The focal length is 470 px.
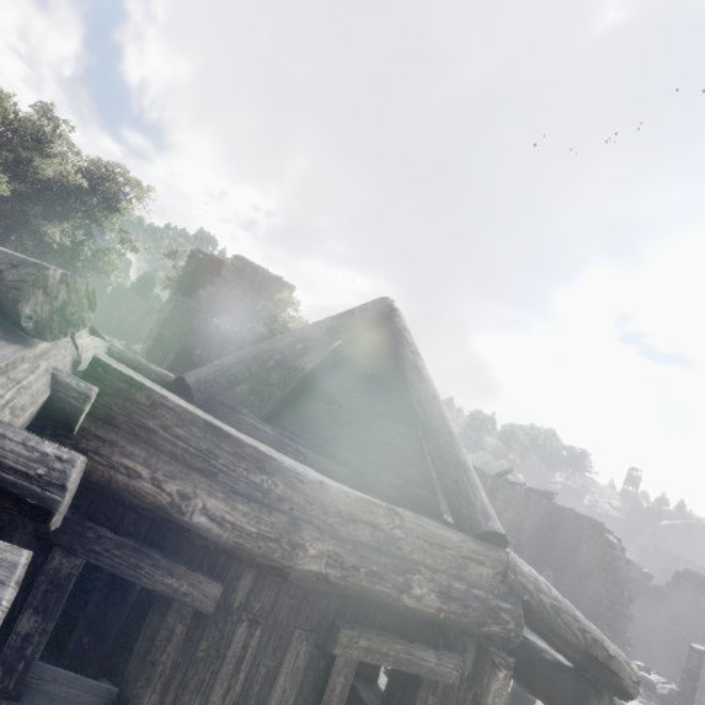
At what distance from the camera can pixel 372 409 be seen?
801 cm

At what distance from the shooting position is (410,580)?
4279mm

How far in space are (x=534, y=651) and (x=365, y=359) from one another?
16.7 feet

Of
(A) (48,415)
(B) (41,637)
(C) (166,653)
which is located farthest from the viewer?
(C) (166,653)

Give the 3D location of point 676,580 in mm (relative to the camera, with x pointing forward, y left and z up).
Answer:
(33489, -21018, -14898)

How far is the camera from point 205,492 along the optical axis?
140 inches

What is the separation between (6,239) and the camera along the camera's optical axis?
16.9 metres

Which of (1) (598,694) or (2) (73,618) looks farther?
(2) (73,618)

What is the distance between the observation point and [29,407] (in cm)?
227

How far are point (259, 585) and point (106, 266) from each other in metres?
18.0

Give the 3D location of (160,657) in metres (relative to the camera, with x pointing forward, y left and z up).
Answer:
(3.40, 1.42, -2.24)

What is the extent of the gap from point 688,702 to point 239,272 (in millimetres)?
27817

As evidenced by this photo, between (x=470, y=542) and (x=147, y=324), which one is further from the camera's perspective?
(x=147, y=324)

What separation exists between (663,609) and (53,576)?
133 ft

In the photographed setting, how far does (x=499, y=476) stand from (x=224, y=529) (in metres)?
28.7

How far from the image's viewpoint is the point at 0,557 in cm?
117

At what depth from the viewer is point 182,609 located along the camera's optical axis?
3491 millimetres

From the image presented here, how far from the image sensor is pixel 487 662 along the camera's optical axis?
184 inches

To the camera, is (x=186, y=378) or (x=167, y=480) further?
(x=186, y=378)

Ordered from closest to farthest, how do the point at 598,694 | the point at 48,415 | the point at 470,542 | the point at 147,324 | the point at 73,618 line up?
the point at 48,415 → the point at 470,542 → the point at 598,694 → the point at 73,618 → the point at 147,324

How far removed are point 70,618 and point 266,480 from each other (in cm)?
607

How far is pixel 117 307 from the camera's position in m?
54.1

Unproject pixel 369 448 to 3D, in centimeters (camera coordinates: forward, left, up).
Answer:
(744, -24, -150)
